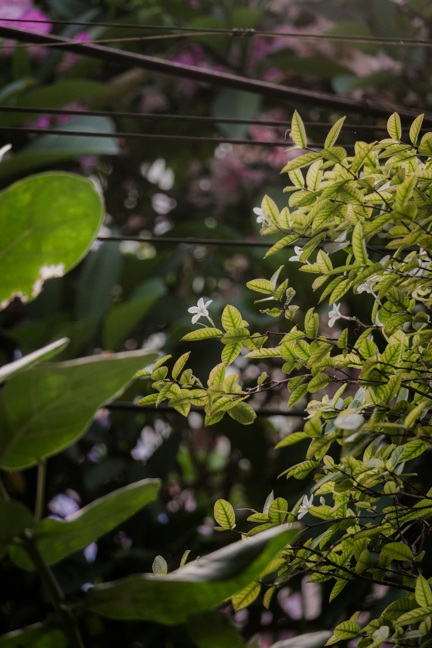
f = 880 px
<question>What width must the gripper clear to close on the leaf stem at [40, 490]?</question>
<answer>About 0.2 in.</answer>
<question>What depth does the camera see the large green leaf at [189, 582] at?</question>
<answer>About 22.7 in.</answer>
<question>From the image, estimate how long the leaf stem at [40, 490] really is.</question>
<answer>About 1.7 in.</answer>
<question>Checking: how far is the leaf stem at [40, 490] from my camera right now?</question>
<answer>About 22.9 in.</answer>
